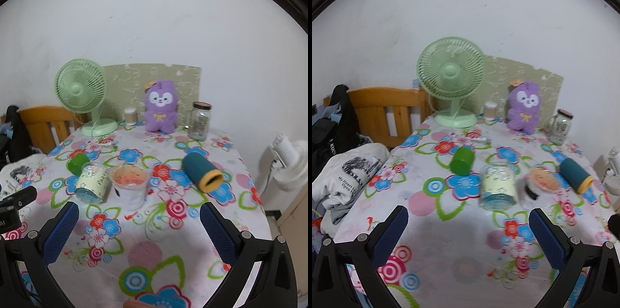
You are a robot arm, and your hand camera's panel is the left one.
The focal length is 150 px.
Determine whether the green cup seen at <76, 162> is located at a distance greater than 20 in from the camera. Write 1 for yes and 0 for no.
0

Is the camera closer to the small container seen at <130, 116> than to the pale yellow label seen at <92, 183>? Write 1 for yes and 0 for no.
0

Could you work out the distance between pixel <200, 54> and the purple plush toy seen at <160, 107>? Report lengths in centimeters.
30.8 cm

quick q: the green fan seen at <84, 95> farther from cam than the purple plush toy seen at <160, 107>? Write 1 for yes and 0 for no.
0

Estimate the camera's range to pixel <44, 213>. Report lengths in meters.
0.249 m

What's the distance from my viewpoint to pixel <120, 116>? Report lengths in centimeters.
70.3 cm

